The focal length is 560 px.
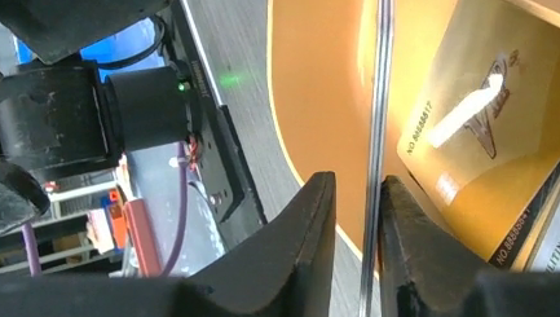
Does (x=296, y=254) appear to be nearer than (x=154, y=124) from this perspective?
Yes

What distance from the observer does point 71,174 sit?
0.410 meters

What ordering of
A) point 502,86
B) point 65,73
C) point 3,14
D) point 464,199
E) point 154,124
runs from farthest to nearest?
point 154,124, point 65,73, point 3,14, point 464,199, point 502,86

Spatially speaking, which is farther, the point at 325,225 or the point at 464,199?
the point at 464,199

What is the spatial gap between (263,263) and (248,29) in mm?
277

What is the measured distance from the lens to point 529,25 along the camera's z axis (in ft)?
0.445

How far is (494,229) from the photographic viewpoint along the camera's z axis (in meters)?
0.166

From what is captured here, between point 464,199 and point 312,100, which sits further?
point 312,100

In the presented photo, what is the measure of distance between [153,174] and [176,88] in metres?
0.300

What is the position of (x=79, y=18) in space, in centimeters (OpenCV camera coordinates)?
(-6.6, -4.7, 19.4)

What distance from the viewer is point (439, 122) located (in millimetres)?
178

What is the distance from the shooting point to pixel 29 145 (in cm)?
39.5

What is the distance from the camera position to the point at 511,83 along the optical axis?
146 mm

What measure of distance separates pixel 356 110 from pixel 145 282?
7.57 inches

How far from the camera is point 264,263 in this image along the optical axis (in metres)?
0.088

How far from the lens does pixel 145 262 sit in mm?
820

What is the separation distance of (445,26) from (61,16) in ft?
0.415

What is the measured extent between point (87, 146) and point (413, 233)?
0.350 metres

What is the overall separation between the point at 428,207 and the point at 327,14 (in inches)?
3.15

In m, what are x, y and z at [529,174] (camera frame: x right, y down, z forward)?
(0.070, 0.005, 0.148)

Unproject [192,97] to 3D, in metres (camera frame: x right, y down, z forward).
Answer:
(-0.066, -0.048, 0.448)

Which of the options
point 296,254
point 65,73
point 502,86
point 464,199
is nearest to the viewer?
point 296,254

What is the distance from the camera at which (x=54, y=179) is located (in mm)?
405
